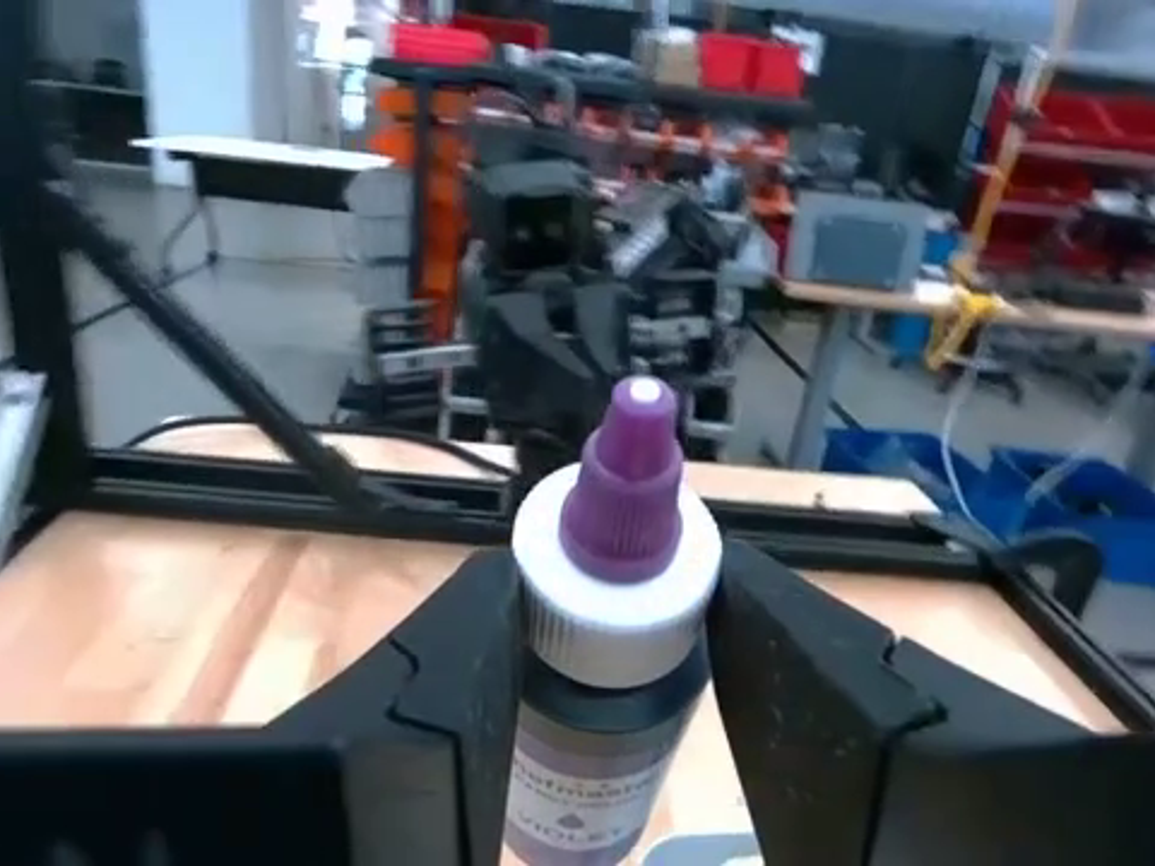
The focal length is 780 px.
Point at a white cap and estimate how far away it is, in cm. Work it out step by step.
Pixel: (612, 633)
Endpoints: (518, 561), (708, 602)
Size in the image = √((708 - 518)² + (602 - 561)²) = 194 px
Actual size ≈ 2.3 cm
Depth = focal length · actual size / size in the image = 780 · 2.3 / 194 = 9.2 cm
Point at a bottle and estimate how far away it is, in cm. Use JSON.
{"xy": [617, 540], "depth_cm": 9.0}
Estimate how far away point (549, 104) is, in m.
2.031
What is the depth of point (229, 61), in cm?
453.4
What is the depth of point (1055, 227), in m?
3.534
